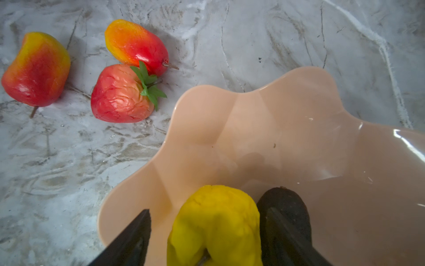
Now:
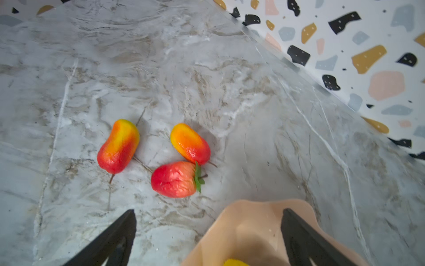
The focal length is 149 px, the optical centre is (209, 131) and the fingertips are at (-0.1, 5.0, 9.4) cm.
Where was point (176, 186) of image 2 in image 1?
[112, 96]
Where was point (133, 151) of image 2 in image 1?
[62, 75]
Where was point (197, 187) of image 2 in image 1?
[151, 100]
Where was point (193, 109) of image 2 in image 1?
[143, 9]
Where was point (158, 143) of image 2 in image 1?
[100, 63]
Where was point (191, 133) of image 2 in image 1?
[129, 25]
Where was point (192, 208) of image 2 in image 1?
[157, 135]
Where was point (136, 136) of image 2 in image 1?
[58, 51]
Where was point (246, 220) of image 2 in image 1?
[228, 125]
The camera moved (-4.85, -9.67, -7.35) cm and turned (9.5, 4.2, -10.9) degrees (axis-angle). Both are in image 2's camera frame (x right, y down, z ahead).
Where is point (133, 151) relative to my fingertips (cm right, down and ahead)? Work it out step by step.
In image 1: (62, 75)
Lens distortion: small
With the camera's turn undone = (62, 75) rotated by (-9.5, -4.2, 10.9) degrees = (61, 71)
Parallax in y = 71 - 151 = -80 px
Pixels from centre = 71 - 131 = -60 px
Depth = (focal length × move down - pixels from centre × move ahead) / parallax = (149 × (-9.67) - (-60) × (-7.35)) / (-80) = (-1440.83 - 441) / (-80) = -1881.83 / (-80) = 23.5 cm
Right of the camera ≈ -11.9 cm
Down from the camera ≈ 3.0 cm
Offset = (right, down, depth) - fingertips = (-11.9, 3.0, 23.5) - (-0.1, 5.0, 9.4) = (-11.8, -2.0, 14.1) cm
Would closing now pinch that exact spot? no
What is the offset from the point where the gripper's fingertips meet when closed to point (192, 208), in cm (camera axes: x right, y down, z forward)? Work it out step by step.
In image 1: (157, 135)
Lens distortion: small, but non-square pixels can throw off triangulation
Estimated depth ≈ 24.2 cm
Right of the camera ≈ -2.8 cm
Down from the camera ≈ 11.7 cm
Offset = (right, down, depth) - fingertips = (-2.8, 11.7, 24.2) - (-0.1, 5.0, 9.4) = (-2.7, 6.7, 14.8) cm
Would closing now pinch that exact spot? no
